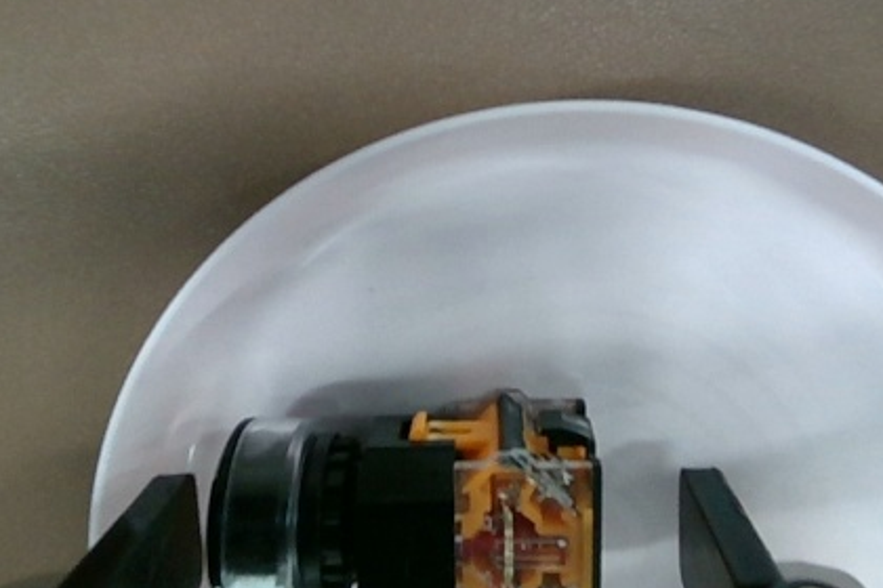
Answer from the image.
> What's the fingertip-to-target distance if the target is the orange switch seen at [415, 528]?
1.0 in
